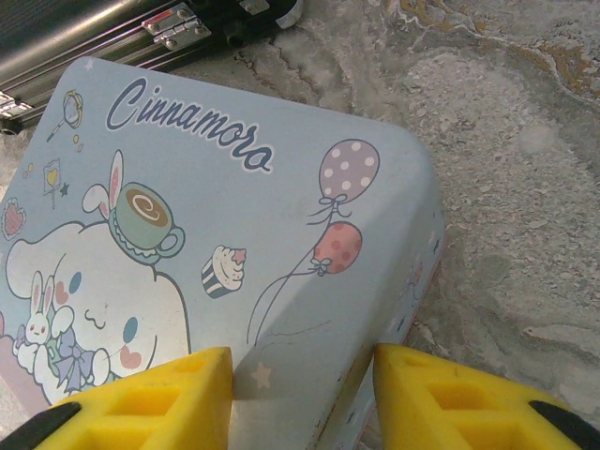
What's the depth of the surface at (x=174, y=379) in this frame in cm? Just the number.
7.4
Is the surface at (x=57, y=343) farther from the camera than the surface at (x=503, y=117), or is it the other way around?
surface at (x=503, y=117)
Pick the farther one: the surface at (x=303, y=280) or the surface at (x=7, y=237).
surface at (x=7, y=237)
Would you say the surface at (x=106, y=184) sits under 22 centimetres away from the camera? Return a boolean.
True
